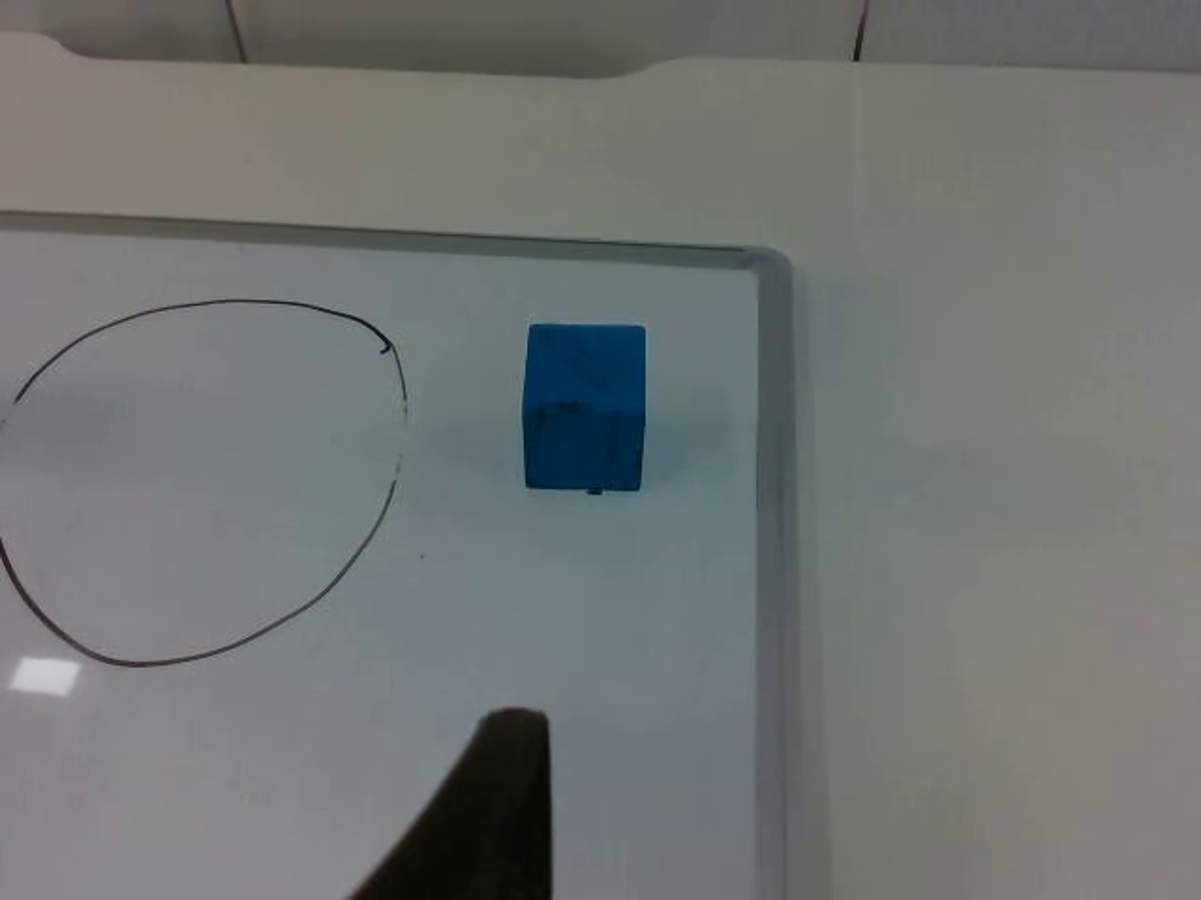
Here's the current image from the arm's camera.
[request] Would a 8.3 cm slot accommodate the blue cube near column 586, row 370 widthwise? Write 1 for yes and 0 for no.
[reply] 1
